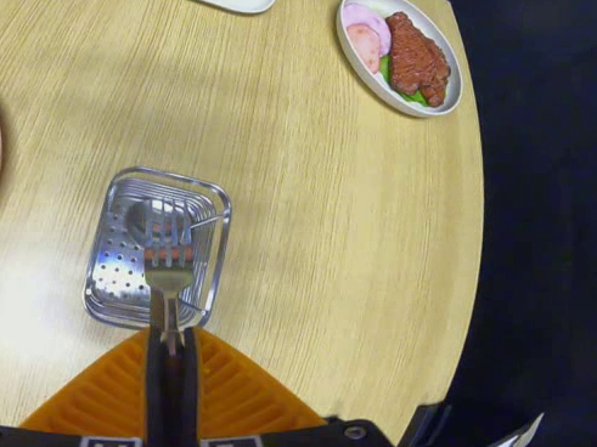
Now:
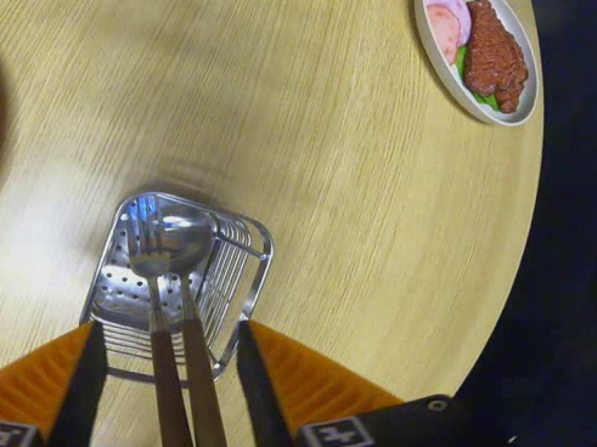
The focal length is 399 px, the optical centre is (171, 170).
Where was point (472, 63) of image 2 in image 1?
[395, 68]
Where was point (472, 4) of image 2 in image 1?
[390, 18]
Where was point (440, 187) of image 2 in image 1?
[384, 177]
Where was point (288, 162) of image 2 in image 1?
[243, 166]
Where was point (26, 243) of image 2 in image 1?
[29, 248]
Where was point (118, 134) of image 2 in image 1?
[100, 153]
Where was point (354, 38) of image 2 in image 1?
[287, 62]
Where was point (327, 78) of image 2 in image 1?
[267, 96]
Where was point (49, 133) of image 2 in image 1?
[43, 155]
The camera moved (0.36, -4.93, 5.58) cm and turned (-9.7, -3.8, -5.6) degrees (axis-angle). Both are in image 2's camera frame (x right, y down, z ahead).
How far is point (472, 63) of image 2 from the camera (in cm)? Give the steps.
Match in image 1: (395, 68)
Lens distortion: too large to triangulate
Depth by eye ≈ 29.4 cm
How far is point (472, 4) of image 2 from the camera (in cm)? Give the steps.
Match in image 1: (390, 18)
Lens distortion: too large to triangulate
Depth by eye ≈ 29.9 cm
